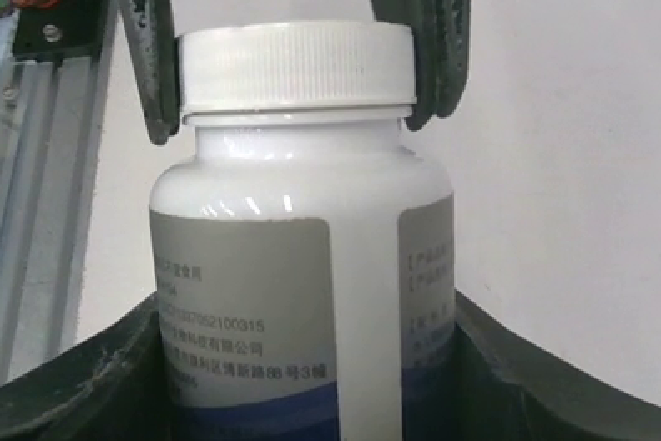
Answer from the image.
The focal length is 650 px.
Input: gripper aperture needed for the small white cap seen at 301,64? Answer in centimeters.
Output: Approximately 1.1 cm.
Input: What is the longest measurement of the small white cap seen at 301,64? Answer in centimeters.
Output: Approximately 3.5 cm.
Input: What distance is there between the small white cap seen at 301,64 and the white bottle seen at 304,231? Answer in centimeters.
Output: Approximately 2.2 cm.
